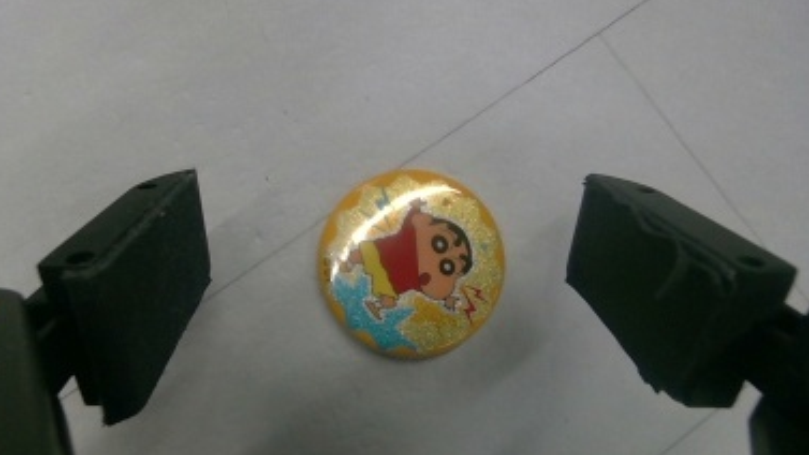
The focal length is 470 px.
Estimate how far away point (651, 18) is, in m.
0.12
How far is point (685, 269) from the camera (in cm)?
7.0
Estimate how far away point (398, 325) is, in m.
0.11
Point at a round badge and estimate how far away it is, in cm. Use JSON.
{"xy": [410, 254], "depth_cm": 10.8}
